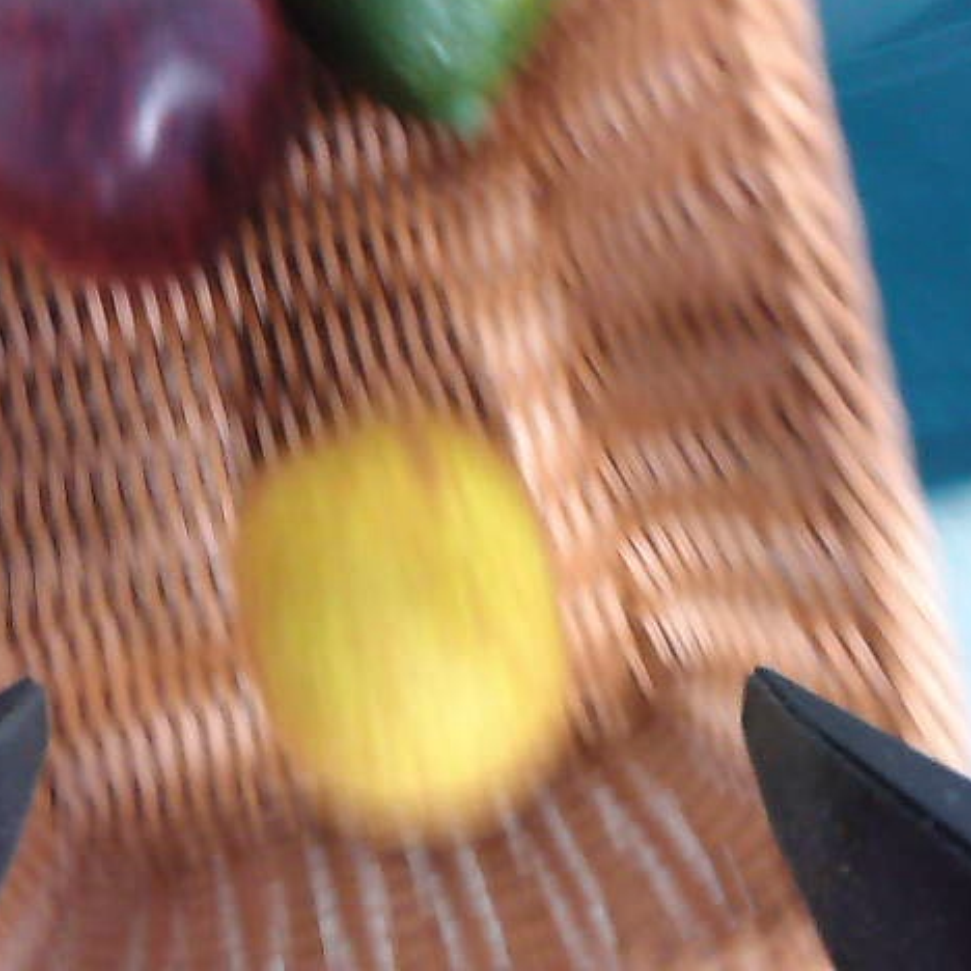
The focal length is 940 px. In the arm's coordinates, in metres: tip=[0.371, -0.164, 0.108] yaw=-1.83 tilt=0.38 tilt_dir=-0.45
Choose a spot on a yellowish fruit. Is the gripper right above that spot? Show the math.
Yellowish fruit: pixel (403, 621)
Going straight down, the gripper lands at: (392, 659)
Gap right in the image ≈ 0.001 m
Gap up in the image ≈ 0.007 m
Image right, in the arm's axes = (cos(yaw), sin(yaw)) = (cos(-1.83), sin(-1.83)) = (-0.256, -0.967)
Image up, in the arm's axes = (-sin(yaw), cos(yaw)) = (0.967, -0.256)
Move = gap right × image right + gap up × image up = 0.001 × (-0.256, -0.967) + 0.007 × (0.967, -0.256) = (0.007, -0.003) m
Goal = tip + move = (0.371, -0.164) + (0.007, -0.003) = (0.378, -0.167) m
Distance to move = √(0.007² + (-0.003)²) = 0.008 m
Lined up (within 0.02 m)? 0.008 < 0.02, so yes
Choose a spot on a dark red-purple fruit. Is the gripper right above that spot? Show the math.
Dark red-purple fruit: pixel (104, 111)
Going straight down, the gripper lands at: (392, 659)
Gap right in the image ≈ -0.043 m
Gap up in the image ≈ 0.084 m
Image right, in the arm's axes = (cos(yaw), sin(yaw)) = (cos(-1.83), sin(-1.83)) = (-0.256, -0.967)
Image up, in the arm's axes = (-sin(yaw), cos(yaw)) = (0.967, -0.256)
Move = gap right × image right + gap up × image up = -0.043 × (-0.256, -0.967) + 0.084 × (0.967, -0.256) = (0.092, 0.020) m
Goal = tip + move = (0.371, -0.164) + (0.092, 0.020) = (0.463, -0.144) m
Distance to move = √(0.092² + 0.020²) = 0.094 m
Lined up (within 0.02 m)? 0.094 ≥ 0.02, so no
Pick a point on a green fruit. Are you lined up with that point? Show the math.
Green fruit: pixel (426, 25)
Going straight down, the gripper lands at: (392, 659)
Gap right in the image ≈ 0.006 m
Gap up in the image ≈ 0.104 m
Image right, in the arm's axes = (cos(yaw), sin(yaw)) = (cos(-1.83), sin(-1.83)) = (-0.256, -0.967)
Image up, in the arm's axes = (-sin(yaw), cos(yaw)) = (0.967, -0.256)
Move = gap right × image right + gap up × image up = 0.006 × (-0.256, -0.967) + 0.104 × (0.967, -0.256) = (0.099, -0.032) m
Goal = tip + move = (0.371, -0.164) + (0.099, -0.032) = (0.470, -0.196) m
Distance to move = √(0.099² + (-0.032)²) = 0.104 m
Lined up (within 0.02 m)? 0.104 ≥ 0.02, so no
